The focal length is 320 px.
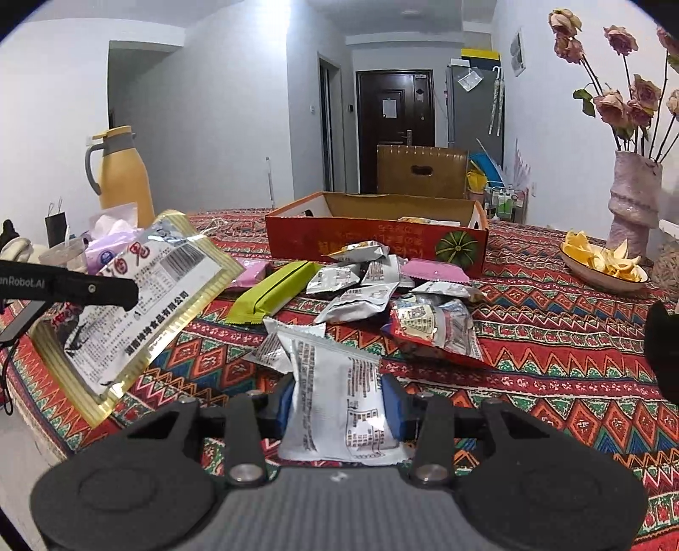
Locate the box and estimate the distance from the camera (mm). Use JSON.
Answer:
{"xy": [339, 230], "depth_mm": 437}

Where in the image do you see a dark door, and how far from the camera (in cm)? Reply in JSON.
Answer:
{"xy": [395, 126], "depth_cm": 419.8}

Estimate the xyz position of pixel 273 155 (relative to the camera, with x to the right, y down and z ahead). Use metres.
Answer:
(-0.650, -1.464, 2.762)

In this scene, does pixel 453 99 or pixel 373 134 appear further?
pixel 373 134

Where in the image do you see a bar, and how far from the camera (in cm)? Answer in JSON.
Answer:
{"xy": [272, 292], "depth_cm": 34.0}

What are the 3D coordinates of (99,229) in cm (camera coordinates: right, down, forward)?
(-49.9, -16.0, 49.6)

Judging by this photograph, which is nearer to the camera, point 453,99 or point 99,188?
point 99,188

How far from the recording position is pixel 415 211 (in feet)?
1.97

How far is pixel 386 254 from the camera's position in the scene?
0.38 meters

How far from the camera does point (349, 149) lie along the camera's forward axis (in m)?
4.26

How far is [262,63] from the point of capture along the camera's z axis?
229.8 centimetres

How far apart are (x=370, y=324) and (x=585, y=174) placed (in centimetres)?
120.3

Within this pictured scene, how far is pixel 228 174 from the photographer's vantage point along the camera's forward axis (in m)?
2.98

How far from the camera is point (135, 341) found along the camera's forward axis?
0.563 ft

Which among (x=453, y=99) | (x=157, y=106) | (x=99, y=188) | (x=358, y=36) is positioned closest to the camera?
(x=99, y=188)

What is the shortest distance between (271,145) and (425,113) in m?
2.65

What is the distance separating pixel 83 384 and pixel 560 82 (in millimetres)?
1804

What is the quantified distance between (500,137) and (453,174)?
76.83 inches

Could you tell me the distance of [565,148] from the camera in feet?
3.39

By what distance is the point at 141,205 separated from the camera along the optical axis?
0.63m
